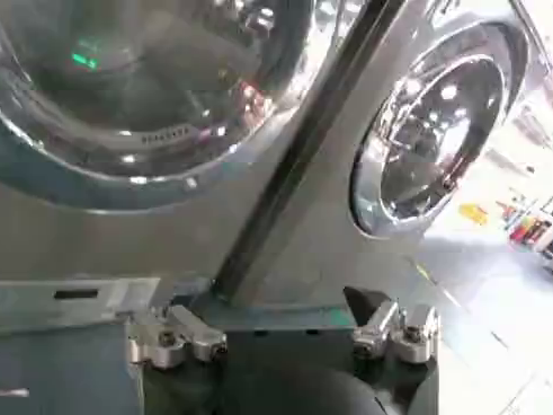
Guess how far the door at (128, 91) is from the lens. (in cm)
51.4 cm
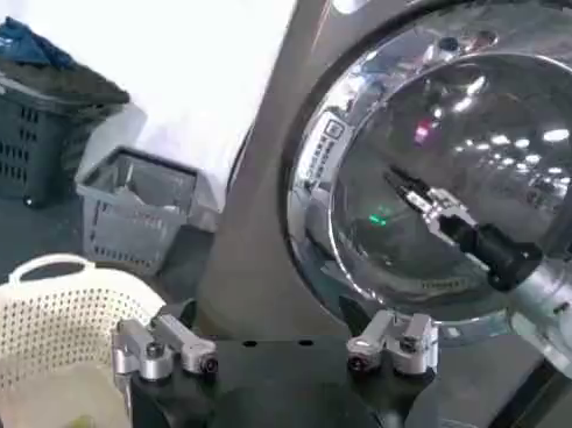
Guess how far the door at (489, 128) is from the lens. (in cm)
61.5 cm
